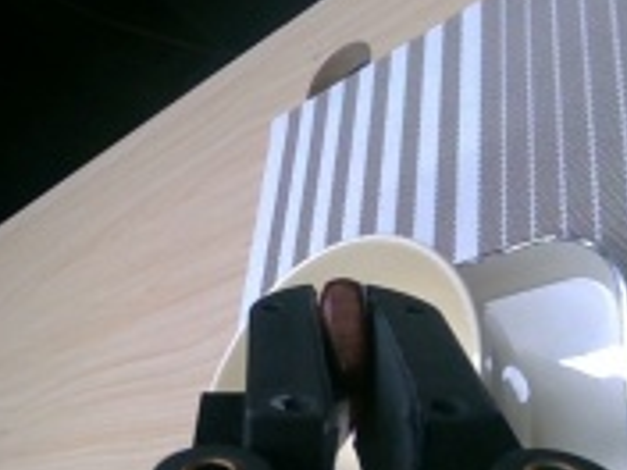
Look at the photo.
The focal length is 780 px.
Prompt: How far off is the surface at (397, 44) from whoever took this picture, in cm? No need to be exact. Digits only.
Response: 44

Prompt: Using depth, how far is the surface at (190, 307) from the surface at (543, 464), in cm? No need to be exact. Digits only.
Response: 40

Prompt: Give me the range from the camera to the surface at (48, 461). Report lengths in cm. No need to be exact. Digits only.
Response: 50

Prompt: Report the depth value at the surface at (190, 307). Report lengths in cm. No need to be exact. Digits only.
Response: 46

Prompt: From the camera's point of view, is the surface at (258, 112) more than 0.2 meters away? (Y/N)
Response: Y

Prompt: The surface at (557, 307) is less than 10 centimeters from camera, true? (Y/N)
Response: N

